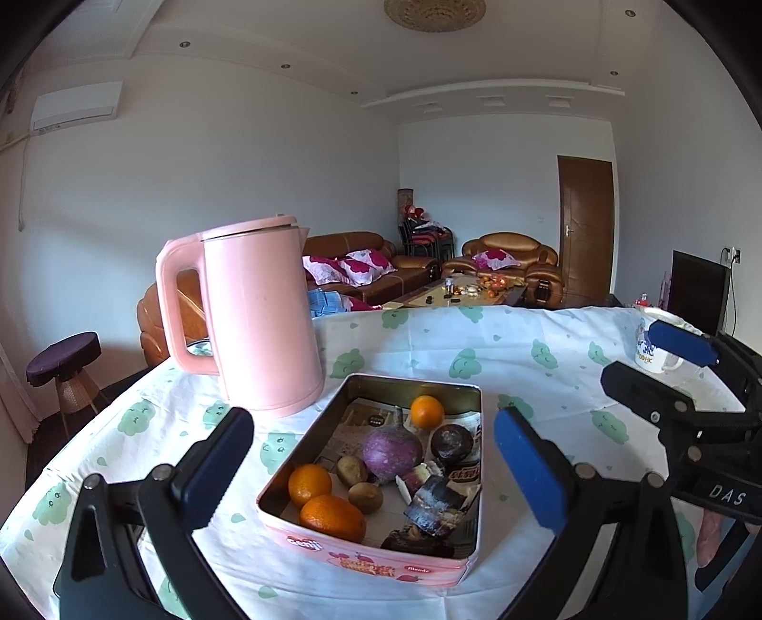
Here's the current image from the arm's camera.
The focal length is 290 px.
Suppose I flip the picture like a mirror. Where does the purple turnip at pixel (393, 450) land relative to the pink kettle: left or right? Return JSON. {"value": "left"}
If I'm looking into the lens and want the purple turnip moved next to the pink kettle, do I move it to my left or right? Return JSON. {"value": "right"}
